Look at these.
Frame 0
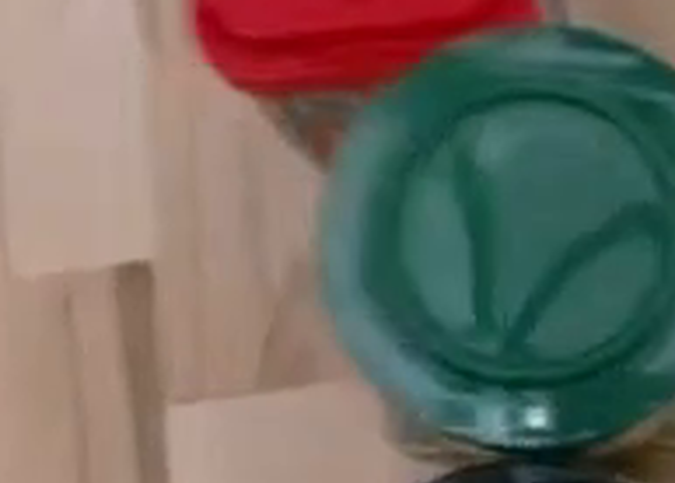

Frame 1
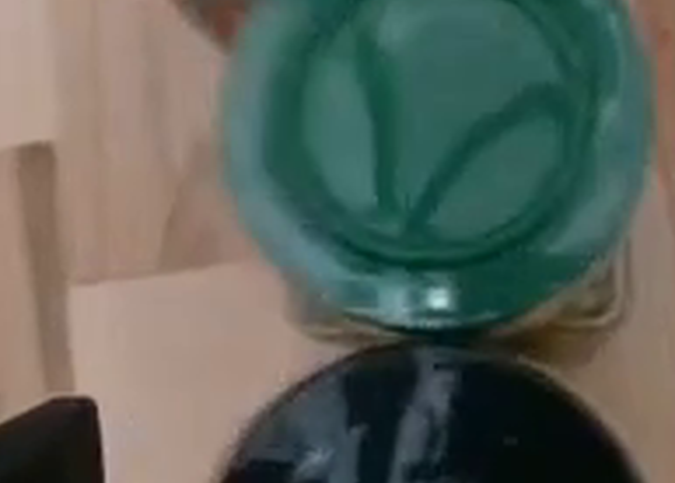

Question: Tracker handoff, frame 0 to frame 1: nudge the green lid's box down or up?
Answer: up

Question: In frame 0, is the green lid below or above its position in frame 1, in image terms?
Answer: below

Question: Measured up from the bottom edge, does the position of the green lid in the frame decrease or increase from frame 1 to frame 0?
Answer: decrease

